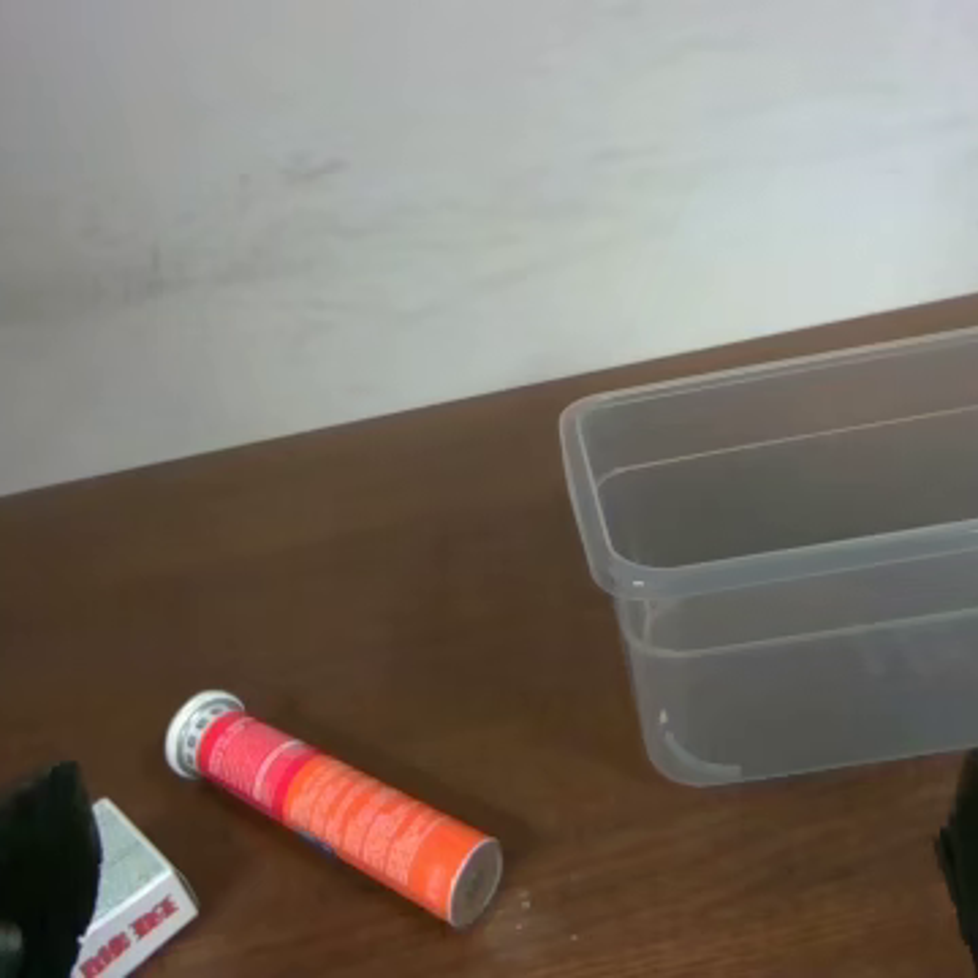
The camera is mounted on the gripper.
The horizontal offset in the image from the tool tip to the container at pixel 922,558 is 11 cm to the right.
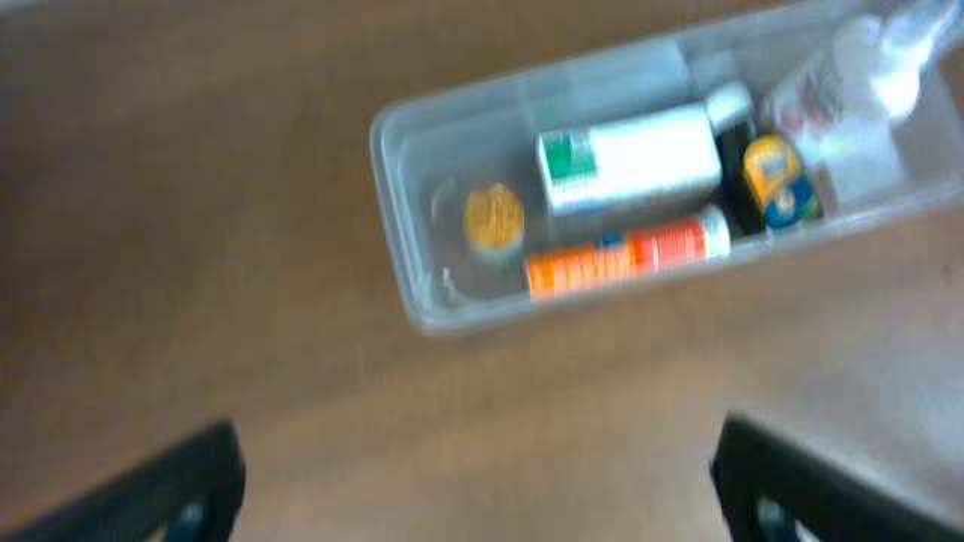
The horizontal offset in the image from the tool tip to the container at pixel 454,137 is 2 cm to the left.
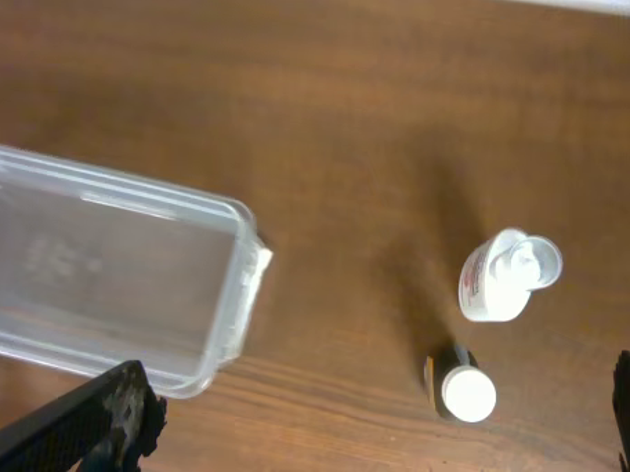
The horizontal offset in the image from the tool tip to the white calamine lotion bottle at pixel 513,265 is 9 cm to the right.
